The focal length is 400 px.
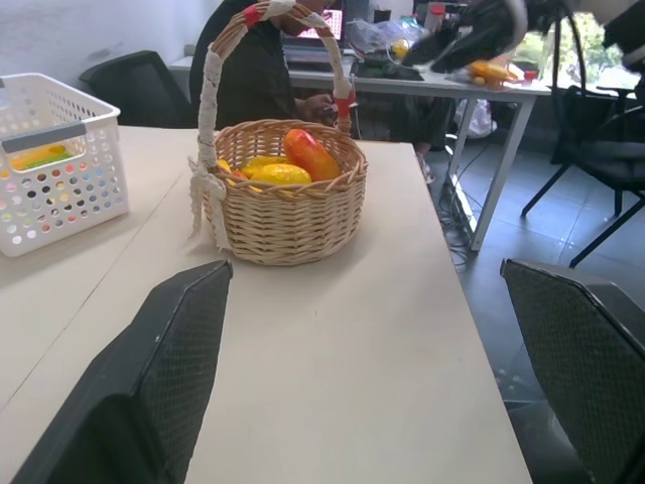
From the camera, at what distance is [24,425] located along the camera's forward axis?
0.285 m

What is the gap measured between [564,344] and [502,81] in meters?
1.363

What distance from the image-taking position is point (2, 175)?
0.389 meters

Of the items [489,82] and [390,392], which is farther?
[489,82]

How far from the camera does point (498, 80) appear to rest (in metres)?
1.230

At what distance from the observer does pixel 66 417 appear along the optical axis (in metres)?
0.054

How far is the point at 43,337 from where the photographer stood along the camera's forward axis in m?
0.351

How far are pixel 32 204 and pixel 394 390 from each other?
41.6cm

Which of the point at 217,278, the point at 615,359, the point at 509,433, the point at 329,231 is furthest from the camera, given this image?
the point at 329,231

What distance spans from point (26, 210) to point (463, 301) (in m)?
0.474

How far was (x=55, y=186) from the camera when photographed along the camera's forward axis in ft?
1.400

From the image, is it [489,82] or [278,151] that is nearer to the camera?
[278,151]

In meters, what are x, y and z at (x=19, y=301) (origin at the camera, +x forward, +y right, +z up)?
(0.384, -0.297, -0.058)

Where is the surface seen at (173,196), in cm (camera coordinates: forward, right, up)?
(55.7, -21.0, 6.6)

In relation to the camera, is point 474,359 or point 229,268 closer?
point 229,268

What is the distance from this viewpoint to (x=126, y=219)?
20.02 inches

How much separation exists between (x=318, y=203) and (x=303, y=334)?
0.126 metres

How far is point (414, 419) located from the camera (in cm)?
30.7

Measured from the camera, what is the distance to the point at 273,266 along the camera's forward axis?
1.416 feet

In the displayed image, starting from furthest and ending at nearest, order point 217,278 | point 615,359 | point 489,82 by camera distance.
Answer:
point 489,82, point 217,278, point 615,359

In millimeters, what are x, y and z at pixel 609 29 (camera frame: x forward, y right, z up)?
(336, 244, 182)

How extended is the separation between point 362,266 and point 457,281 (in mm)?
106
